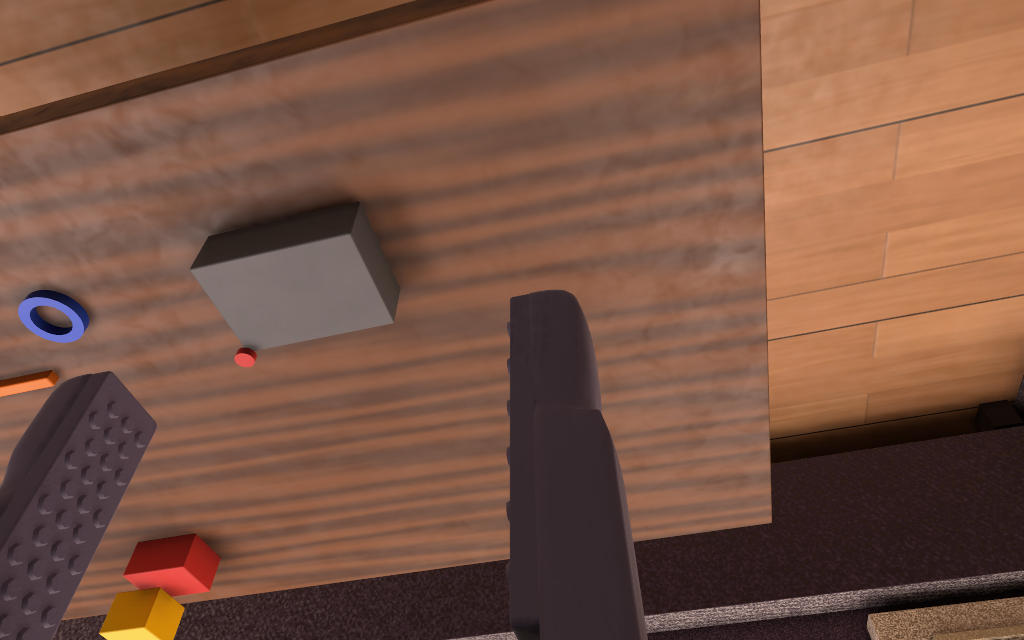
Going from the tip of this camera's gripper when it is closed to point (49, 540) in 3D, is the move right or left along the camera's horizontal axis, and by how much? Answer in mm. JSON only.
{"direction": "left", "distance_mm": 71}

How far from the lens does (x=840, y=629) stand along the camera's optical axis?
1569 millimetres

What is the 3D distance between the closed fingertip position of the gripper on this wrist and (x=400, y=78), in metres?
0.40

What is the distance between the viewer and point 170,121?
1.609 ft

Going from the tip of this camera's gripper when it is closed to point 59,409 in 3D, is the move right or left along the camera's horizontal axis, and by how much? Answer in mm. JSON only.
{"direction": "left", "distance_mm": 78}

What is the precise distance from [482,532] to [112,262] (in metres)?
0.50

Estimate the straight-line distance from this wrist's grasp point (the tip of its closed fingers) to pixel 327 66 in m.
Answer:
0.41

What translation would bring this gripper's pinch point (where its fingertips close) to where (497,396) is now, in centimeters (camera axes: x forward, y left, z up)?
(56.0, 1.5, -7.2)

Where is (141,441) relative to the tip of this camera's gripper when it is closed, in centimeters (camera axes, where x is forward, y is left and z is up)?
(0.9, 6.9, -2.0)

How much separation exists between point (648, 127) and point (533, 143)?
0.08 metres

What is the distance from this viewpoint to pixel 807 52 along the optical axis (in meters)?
1.24

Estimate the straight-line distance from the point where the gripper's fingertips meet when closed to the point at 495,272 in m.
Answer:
0.46

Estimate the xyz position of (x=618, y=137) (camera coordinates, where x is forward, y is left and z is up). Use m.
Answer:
(0.499, -0.076, 0.131)

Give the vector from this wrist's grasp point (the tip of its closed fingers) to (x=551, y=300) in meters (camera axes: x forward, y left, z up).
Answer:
(-0.009, -0.006, 0.005)

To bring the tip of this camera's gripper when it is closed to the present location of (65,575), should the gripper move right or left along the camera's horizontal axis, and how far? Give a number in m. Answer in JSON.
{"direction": "left", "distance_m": 0.070}

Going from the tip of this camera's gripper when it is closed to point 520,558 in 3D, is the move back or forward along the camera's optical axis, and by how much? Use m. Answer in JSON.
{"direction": "back", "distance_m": 0.041}

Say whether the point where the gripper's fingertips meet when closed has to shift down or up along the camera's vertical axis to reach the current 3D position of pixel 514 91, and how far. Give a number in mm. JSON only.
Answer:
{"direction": "up", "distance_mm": 158}

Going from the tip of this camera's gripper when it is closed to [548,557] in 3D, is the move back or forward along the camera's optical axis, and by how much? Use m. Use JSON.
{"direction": "back", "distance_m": 0.043}

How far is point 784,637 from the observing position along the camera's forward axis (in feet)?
5.20

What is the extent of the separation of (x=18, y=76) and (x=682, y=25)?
4.321 ft
